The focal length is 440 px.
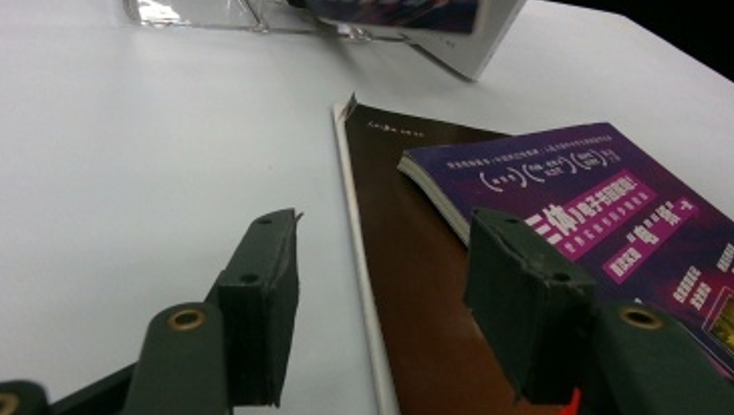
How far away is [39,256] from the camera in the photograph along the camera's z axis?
133 mm

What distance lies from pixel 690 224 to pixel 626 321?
0.227 meters

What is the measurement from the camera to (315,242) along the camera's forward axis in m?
0.172

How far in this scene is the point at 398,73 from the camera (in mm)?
301

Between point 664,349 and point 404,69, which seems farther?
point 404,69

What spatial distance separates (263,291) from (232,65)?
20.9 cm

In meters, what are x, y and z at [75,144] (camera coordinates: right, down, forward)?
(-0.117, -0.026, 0.171)

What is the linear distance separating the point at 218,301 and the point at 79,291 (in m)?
0.087

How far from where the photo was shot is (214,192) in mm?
175

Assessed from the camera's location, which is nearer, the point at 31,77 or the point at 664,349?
the point at 664,349

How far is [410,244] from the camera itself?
0.592 ft

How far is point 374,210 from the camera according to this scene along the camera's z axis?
0.188 metres

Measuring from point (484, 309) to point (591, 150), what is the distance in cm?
22.2

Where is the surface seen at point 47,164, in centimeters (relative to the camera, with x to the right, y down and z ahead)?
(-12.1, -1.6, 15.9)

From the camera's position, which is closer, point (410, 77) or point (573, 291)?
point (573, 291)

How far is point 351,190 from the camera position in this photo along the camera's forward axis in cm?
19.3

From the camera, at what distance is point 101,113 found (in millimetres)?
188

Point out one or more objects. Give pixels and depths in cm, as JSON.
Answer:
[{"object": "purple booklet", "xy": [609, 220], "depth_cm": 22.6}, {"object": "dark magazine", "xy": [426, 313], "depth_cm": 15.8}]
